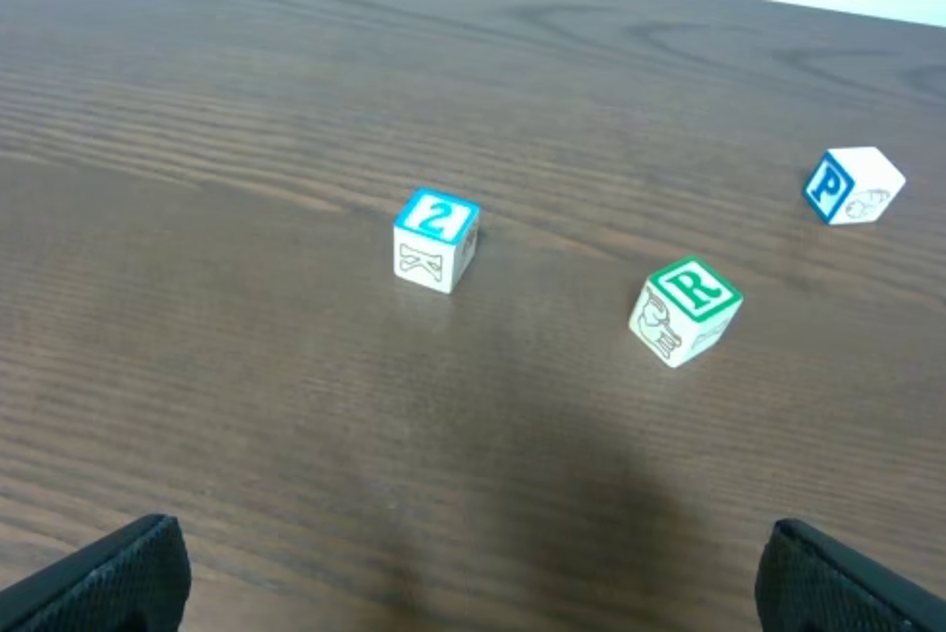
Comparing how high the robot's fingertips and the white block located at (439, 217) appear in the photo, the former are lower.
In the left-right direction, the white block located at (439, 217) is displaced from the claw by 1.2 cm left.
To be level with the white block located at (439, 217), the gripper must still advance 18.9 cm.
